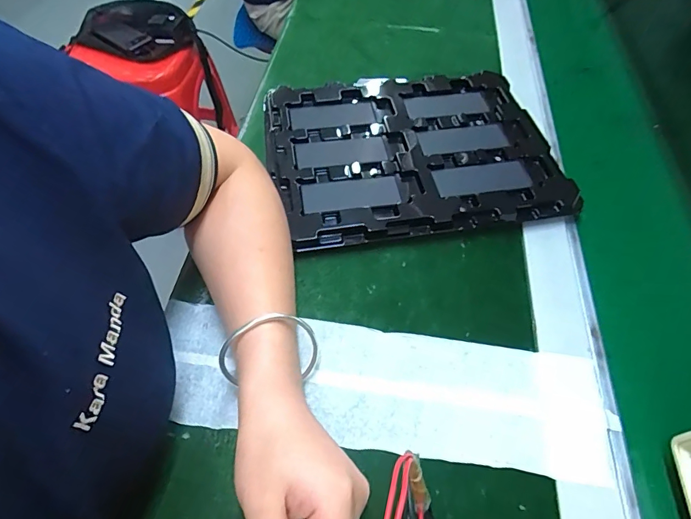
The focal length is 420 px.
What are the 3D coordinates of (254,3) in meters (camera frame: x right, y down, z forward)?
(-0.245, -0.696, 1.138)

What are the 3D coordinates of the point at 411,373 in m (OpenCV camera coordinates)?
(0.050, 0.086, 0.320)

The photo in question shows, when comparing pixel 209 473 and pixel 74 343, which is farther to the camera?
pixel 209 473

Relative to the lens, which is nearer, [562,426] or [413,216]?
[562,426]

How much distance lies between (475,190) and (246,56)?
3.189 ft

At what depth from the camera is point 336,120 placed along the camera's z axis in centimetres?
45.9

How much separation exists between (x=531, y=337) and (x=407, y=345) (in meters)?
0.097

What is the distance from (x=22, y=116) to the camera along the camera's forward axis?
0.194 m

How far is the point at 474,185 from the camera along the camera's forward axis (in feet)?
1.314

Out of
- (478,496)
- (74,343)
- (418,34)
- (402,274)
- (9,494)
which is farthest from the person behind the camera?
(418,34)

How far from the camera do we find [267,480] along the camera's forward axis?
21.5 cm

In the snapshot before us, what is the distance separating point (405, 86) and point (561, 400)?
1.231 feet

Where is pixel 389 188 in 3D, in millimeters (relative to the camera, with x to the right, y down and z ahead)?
(42, -68, 402)

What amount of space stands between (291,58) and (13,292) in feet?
1.626

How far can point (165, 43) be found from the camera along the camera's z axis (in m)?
1.049

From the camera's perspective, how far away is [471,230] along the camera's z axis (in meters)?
0.386

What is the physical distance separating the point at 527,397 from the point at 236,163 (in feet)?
0.938

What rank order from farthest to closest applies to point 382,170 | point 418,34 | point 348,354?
point 418,34 → point 382,170 → point 348,354

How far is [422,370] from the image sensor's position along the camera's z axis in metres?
0.321

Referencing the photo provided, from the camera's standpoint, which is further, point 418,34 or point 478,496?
point 418,34

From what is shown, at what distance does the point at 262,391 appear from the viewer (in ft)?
0.818

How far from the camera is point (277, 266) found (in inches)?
12.19

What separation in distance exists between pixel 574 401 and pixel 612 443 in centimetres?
3.4
